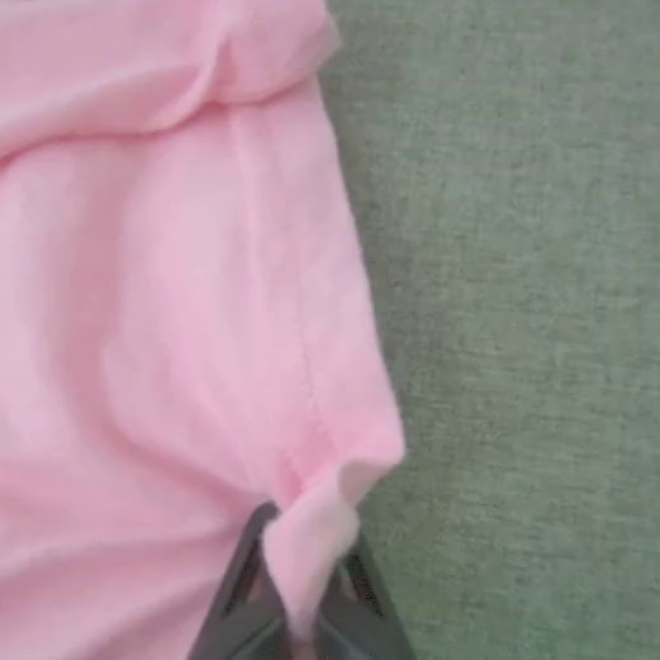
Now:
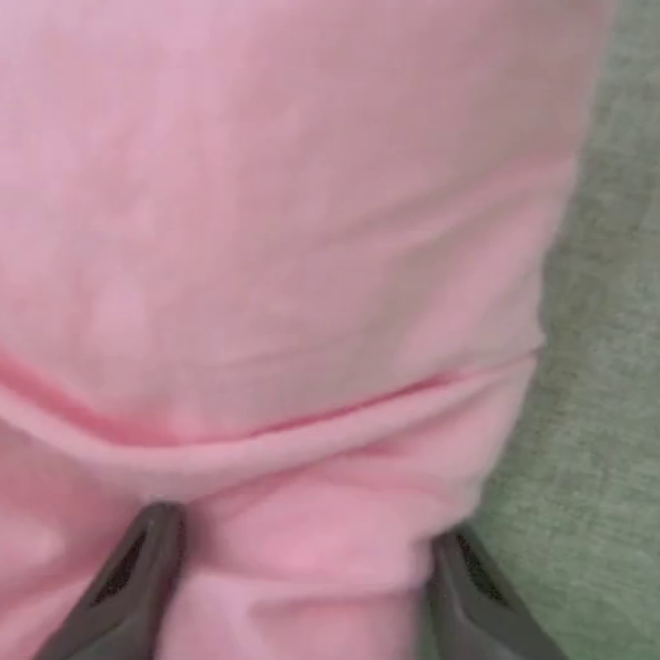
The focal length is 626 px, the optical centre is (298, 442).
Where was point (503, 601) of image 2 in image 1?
on the gripper
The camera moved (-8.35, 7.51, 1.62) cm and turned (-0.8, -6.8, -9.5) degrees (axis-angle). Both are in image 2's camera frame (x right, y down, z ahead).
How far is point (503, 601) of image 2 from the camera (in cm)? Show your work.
In image 1: it moves with the camera, so can't triangulate
Depth by eye: about 8.1 cm
